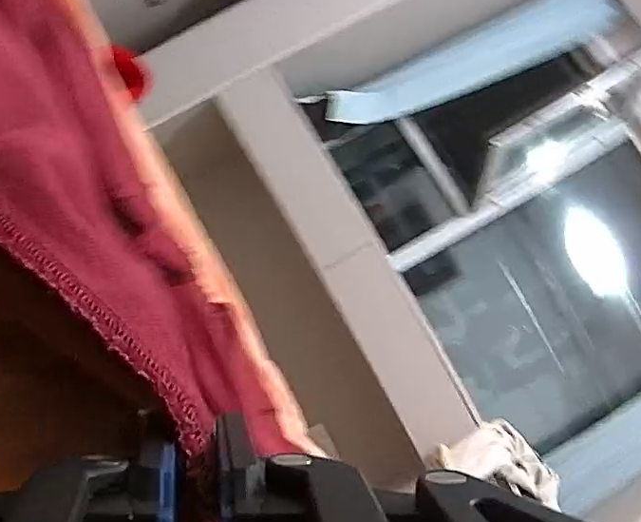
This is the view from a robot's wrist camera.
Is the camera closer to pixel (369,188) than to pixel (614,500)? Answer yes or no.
no
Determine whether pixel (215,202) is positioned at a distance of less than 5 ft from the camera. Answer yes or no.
no
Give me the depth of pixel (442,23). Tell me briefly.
Its depth is about 8.3 ft.
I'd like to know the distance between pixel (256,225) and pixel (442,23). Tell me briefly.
About 3.4 ft.
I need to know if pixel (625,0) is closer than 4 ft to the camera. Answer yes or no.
no
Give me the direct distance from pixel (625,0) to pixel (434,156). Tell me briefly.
~3.5 ft
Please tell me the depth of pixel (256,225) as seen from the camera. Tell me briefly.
About 8.3 ft.
